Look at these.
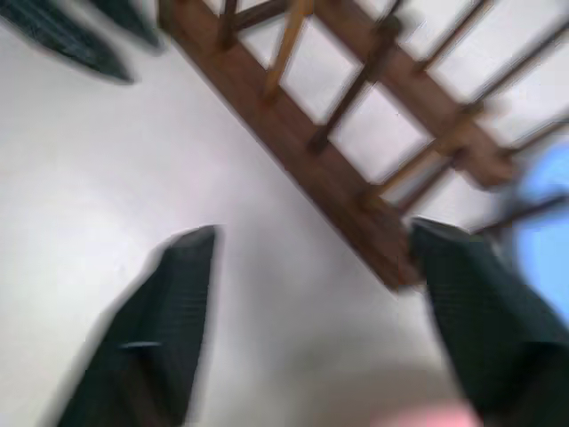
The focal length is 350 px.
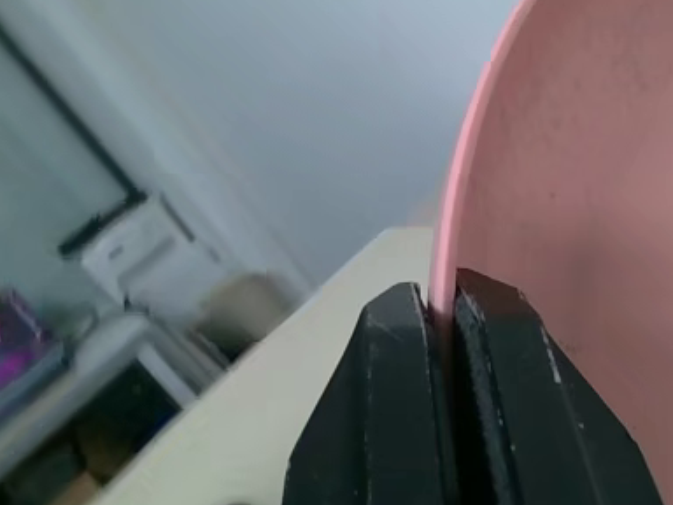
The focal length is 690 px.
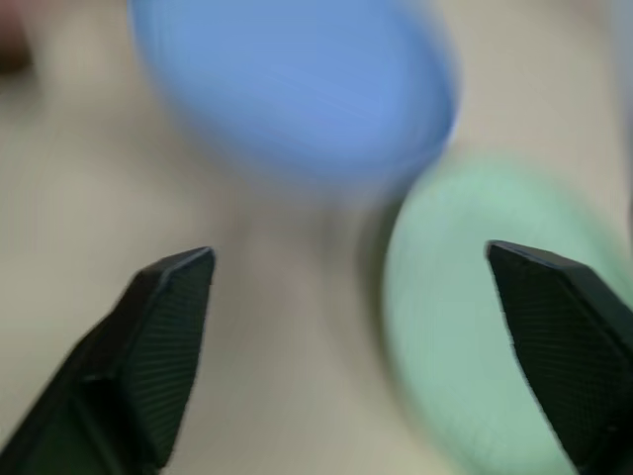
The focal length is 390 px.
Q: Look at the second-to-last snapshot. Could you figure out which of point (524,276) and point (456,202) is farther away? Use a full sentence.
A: Of the pair point (524,276) and point (456,202), the one farther out is point (524,276).
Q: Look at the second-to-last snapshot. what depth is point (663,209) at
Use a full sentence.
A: The estimated depth of point (663,209) from the camera is 5.3in.
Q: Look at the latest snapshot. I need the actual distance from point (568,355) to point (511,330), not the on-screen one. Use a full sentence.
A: The distance of point (568,355) from point (511,330) is about 0.8in.
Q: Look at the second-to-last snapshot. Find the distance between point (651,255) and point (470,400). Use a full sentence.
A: Point (470,400) lies at a distance from point (651,255) of about 3.0in.
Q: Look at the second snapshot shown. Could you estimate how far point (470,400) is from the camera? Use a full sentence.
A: The depth of point (470,400) is 2.8in.
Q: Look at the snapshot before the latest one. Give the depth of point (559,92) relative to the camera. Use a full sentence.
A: From where the picture was taken, point (559,92) is about 4.7in away.
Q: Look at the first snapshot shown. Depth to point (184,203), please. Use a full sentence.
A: The range from the camera to point (184,203) is 7.0in.
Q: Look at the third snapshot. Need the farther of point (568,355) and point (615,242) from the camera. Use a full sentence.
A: Of point (568,355) and point (615,242), the one farther from the camera is point (615,242).
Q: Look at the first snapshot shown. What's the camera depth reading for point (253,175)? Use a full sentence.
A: Looking through the camera, point (253,175) is about 7.7in away.
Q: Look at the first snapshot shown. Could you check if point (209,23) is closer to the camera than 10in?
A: yes
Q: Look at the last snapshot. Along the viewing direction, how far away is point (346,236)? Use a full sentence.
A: Point (346,236) lies at roughly 8.0in from the camera.
